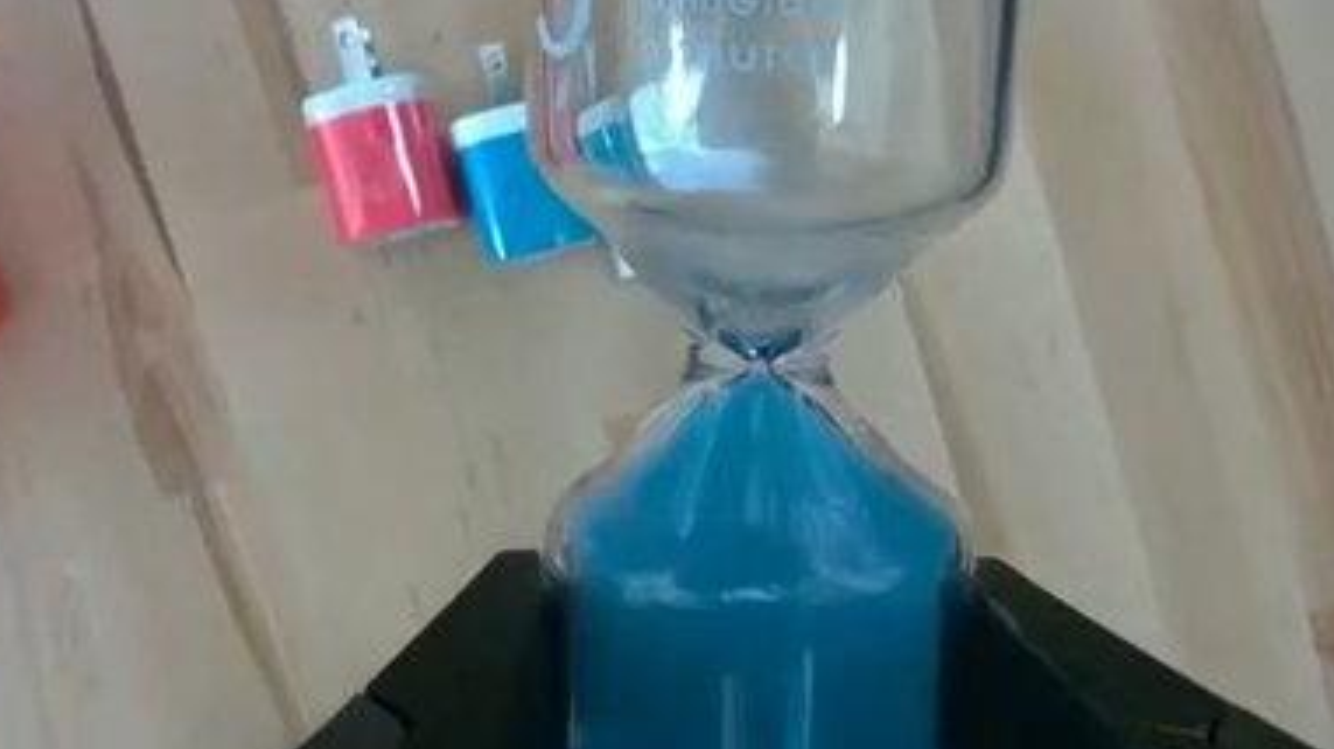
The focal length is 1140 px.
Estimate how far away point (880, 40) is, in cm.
8.1
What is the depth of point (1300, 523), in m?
0.322
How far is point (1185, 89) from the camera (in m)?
0.308
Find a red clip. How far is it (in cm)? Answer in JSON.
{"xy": [379, 155], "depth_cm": 25.2}
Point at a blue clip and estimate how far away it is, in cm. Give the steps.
Position in the image: (502, 176)
Edge pixels: (491, 109), (544, 254)
Size in pixels = √((544 − 491)² + (254 − 109)²) = 154 px
True size ≈ 3.4 cm
Depth = focal length × true size / size in pixels = 1140 × 3.4 / 154 = 25.2 cm
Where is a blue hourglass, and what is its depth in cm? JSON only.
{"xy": [786, 54], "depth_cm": 8.0}
